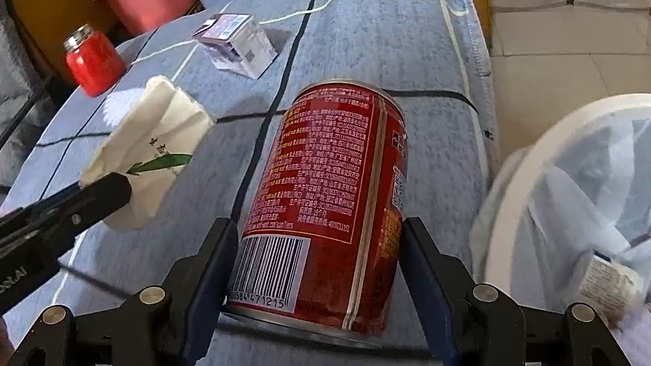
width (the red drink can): 1.9 inches
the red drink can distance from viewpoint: 3.8 inches
